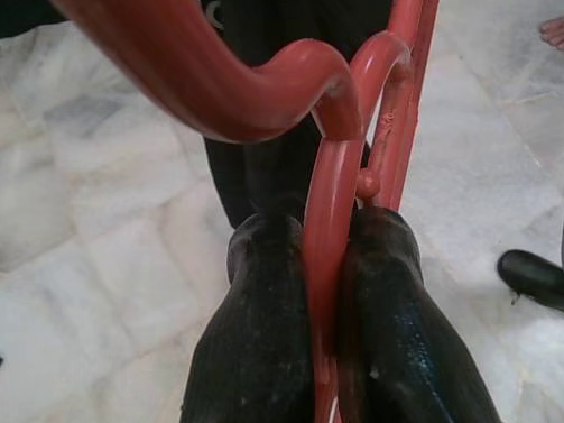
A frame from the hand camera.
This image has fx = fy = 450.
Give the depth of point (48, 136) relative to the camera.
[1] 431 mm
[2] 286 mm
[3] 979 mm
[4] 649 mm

[3] 979 mm

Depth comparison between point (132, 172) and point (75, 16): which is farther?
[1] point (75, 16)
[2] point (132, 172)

[2] point (132, 172)

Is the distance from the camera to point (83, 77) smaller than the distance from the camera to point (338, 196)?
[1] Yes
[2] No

[2] No

